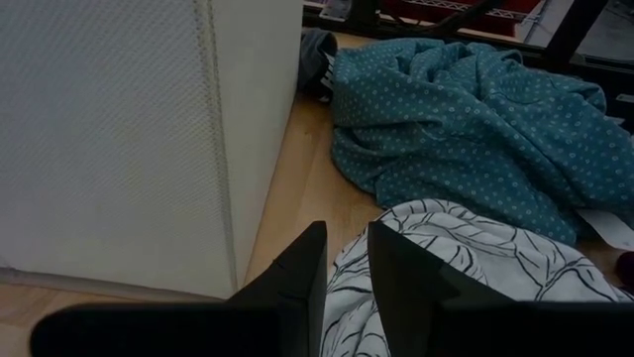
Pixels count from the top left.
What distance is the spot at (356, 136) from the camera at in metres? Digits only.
0.282
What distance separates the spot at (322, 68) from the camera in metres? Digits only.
0.367
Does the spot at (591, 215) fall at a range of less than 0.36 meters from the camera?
Yes
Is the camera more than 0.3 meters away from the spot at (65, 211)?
No
